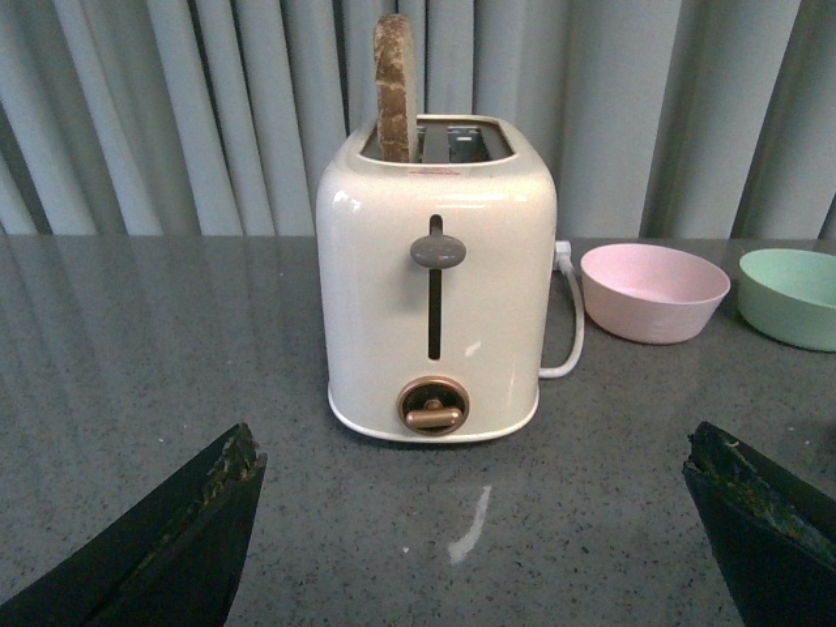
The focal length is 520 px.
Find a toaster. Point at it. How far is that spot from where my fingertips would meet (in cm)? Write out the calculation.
Where the fingertips would meet: at (463, 430), depth ≈ 10.2 cm
Toaster: at (436, 244), depth ≈ 22.0 cm
Forward = object depth - fingertip depth = 22.0 - 10.2 = 11.8 cm
Right of the fingertips ≈ -0.1 cm
Down from the fingertips ≈ -5.3 cm
Straight-line distance = sqrt(forward^2 + right^2 + down^2) = sqrt(11.8^2 + (-0.1)^2 + (-5.3)^2) = 12.9 cm
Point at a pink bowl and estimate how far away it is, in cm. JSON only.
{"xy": [662, 280], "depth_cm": 47.9}
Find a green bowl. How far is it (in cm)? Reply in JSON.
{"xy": [771, 303], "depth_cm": 41.1}
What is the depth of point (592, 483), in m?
0.29
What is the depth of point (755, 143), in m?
0.56
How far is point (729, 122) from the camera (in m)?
0.54
